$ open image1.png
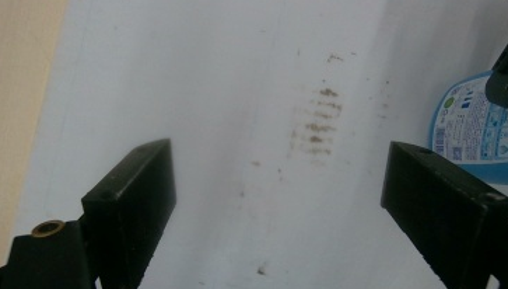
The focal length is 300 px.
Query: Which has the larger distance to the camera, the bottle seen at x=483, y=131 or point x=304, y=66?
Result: point x=304, y=66
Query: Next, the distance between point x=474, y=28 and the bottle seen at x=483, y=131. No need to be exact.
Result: ~0.13 metres
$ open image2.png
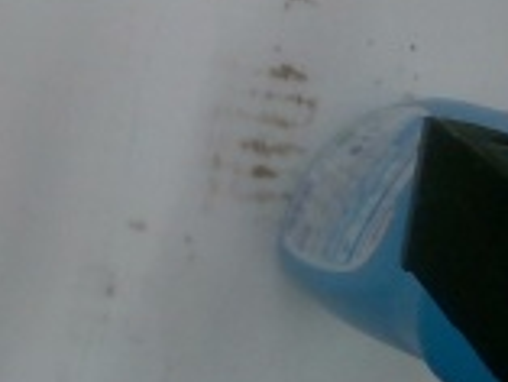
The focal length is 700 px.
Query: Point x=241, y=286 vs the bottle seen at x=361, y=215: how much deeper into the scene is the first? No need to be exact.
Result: ~0.08 metres
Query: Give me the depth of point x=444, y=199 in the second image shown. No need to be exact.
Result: ~0.10 metres
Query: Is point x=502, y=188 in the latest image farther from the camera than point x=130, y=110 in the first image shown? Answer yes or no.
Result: no
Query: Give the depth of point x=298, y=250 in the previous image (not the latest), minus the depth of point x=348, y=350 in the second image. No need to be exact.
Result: -0.05 metres
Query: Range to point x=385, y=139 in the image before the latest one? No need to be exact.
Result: ~0.29 metres
